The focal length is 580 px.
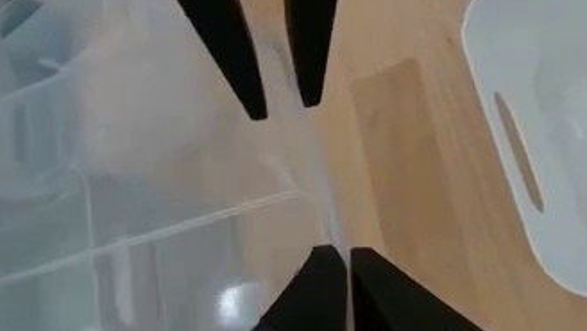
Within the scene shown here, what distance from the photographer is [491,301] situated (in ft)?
0.995

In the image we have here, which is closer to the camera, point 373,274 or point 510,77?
point 373,274

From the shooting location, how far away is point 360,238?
357 mm

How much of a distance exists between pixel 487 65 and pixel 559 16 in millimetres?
49

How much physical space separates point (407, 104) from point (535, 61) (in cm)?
7.8

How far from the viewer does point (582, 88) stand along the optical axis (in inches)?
11.40

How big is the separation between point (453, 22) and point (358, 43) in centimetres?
6.5

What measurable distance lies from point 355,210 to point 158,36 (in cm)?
20.6

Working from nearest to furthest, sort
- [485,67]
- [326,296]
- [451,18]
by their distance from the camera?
[326,296] → [485,67] → [451,18]

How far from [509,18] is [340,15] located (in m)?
0.149

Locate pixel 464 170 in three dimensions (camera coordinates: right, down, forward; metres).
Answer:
(0.096, 0.003, 0.322)

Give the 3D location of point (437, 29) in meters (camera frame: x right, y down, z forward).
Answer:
(0.086, -0.081, 0.344)

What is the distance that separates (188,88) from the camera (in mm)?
447

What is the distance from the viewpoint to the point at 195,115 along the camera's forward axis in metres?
0.443

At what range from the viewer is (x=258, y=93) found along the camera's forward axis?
0.128 metres

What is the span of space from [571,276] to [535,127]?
0.111m

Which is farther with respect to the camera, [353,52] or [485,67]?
[353,52]

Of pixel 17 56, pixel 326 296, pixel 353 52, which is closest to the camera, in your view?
pixel 326 296

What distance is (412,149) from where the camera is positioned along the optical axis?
34.4 cm

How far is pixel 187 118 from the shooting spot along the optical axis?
44.2 cm

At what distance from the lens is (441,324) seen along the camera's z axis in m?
0.072

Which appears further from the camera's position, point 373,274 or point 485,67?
point 485,67

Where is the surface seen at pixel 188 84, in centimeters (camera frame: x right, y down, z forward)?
(-8.0, -6.2, 44.8)
